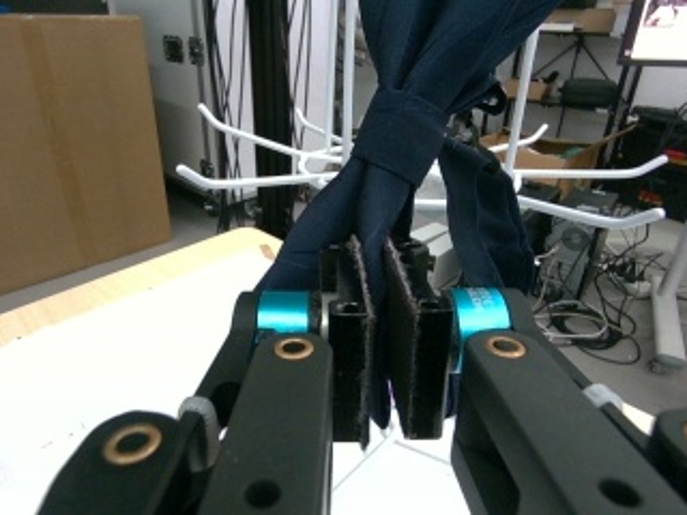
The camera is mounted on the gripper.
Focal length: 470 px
[request] Could you work out the distance between the dark blue cloth at pixel (x=404, y=138) and the point at (x=74, y=134)?
Options: 1.90 metres | 1.00 metres | 3.64 metres | 6.95 metres
[reply] 1.90 metres
[request] Find the depth of the dark blue cloth at pixel (x=404, y=138).
Options: 0.06 metres | 0.15 metres | 0.09 metres | 0.03 metres
[reply] 0.09 metres
[request] Which of the point at (x=642, y=252) and the point at (x=662, y=91) is at the front, depth-wise?
Options: the point at (x=662, y=91) | the point at (x=642, y=252)
[reply] the point at (x=642, y=252)
[request] I'm trying to tell which is farther from the camera, the point at (x=74, y=134) or the point at (x=33, y=460).
Options: the point at (x=33, y=460) | the point at (x=74, y=134)
[reply] the point at (x=74, y=134)
[request] Could you check which is nearer to the camera, the point at (x=675, y=217) or the point at (x=112, y=361)?
Options: the point at (x=112, y=361) | the point at (x=675, y=217)
[reply] the point at (x=112, y=361)
[request] the depth at the point at (x=119, y=196)?
Options: 1.85 metres | 3.13 metres
[reply] 1.85 metres
[request] Between the point at (x=642, y=252) and the point at (x=33, y=460), how far is it?
Options: 1.52 metres | 2.38 metres | 0.97 metres | 3.72 metres
[reply] 2.38 metres
[request] Distance between the point at (x=112, y=361) and the point at (x=675, y=217) please
Options: 25.54 metres | 12.19 metres | 2.77 metres | 5.81 metres
[reply] 2.77 metres
